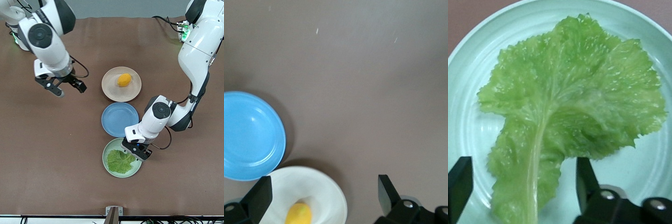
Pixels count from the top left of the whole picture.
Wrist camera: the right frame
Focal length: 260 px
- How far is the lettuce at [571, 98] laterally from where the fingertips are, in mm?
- 32mm to the right
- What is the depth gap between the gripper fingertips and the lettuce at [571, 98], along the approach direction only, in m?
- 0.022m
